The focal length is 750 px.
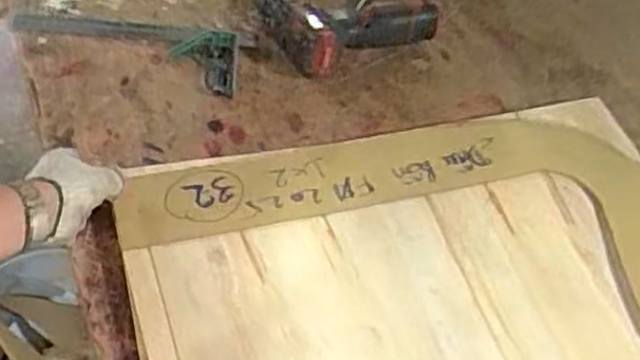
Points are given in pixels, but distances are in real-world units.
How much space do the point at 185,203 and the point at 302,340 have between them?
0.597ft

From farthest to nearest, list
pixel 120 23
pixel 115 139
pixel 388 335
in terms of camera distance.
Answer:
pixel 120 23
pixel 115 139
pixel 388 335

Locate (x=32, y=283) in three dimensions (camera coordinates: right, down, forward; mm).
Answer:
(-477, 171, 1198)

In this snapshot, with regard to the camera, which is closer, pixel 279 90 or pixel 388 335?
pixel 388 335

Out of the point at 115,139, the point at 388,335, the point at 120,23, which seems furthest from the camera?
the point at 120,23

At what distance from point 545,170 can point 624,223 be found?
92 mm

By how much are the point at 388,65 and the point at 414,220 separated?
21.6cm

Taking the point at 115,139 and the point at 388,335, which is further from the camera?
the point at 115,139

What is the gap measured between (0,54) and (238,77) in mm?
1105

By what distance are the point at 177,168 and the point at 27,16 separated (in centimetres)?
30.1

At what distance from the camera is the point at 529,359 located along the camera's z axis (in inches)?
27.16

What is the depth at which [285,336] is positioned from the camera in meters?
0.664

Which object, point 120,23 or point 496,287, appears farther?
point 120,23

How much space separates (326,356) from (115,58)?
43.2 cm

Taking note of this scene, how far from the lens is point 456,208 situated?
77.3cm

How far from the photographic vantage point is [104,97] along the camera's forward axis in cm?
82.7

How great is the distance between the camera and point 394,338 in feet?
2.227

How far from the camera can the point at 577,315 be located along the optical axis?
2.373ft

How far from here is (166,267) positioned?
683 millimetres

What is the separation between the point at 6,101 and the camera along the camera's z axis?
165.7 centimetres

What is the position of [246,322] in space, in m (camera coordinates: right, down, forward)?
(-0.066, 0.128, 0.667)

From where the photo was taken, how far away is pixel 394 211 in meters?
0.761

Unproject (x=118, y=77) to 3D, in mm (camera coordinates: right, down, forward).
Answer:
(-230, -117, 850)
